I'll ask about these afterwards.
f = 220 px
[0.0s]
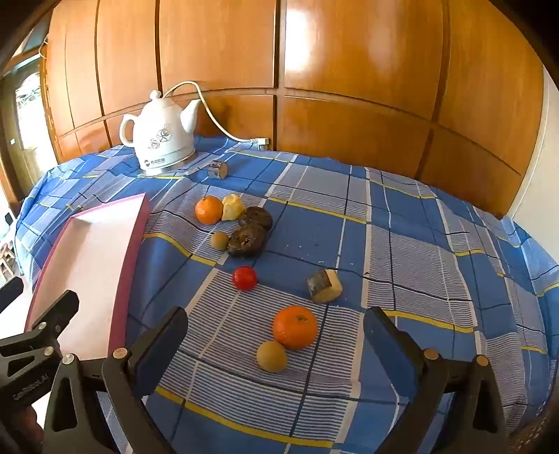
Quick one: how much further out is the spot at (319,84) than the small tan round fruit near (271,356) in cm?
22.6
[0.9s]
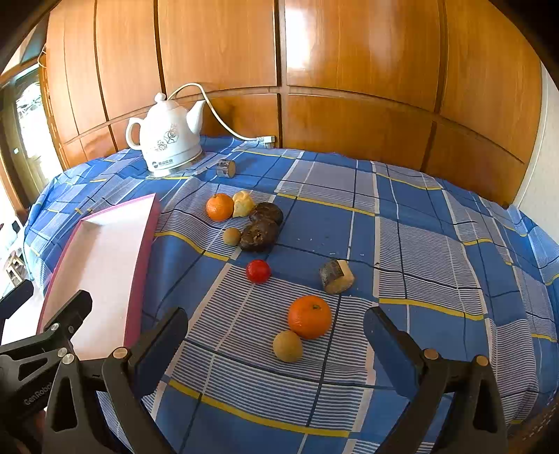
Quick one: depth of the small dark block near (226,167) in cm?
37.6
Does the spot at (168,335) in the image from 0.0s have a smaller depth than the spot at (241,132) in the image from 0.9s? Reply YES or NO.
YES
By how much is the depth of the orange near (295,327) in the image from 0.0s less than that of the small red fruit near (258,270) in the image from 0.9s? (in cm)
5.5
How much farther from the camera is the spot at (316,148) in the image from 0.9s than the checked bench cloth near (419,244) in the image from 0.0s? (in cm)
22.4
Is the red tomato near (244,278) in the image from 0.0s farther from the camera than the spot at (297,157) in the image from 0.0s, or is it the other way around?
spot at (297,157) in the image from 0.0s
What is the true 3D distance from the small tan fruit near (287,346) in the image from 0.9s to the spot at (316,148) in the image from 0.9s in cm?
49.0
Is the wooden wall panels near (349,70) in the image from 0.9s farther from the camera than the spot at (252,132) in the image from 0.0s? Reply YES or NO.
NO
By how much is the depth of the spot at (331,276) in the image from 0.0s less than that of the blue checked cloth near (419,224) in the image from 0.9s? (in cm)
9.0
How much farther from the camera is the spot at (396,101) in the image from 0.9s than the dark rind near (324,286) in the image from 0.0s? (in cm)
15.7
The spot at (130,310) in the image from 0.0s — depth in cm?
18.5
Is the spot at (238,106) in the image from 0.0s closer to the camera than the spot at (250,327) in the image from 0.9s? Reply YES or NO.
NO
